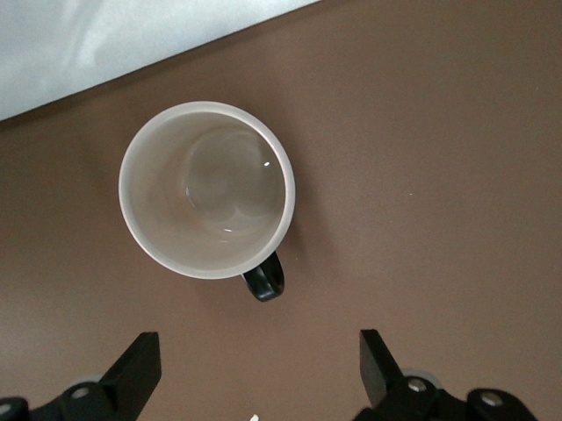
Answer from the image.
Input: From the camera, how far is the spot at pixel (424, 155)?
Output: 25.8 cm
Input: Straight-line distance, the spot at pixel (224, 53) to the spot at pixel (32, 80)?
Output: 14.7 cm
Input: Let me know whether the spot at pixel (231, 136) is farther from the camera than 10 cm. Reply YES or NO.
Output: YES
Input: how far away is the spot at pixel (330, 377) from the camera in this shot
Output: 28.4 cm
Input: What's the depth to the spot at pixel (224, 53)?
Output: 25.2 cm
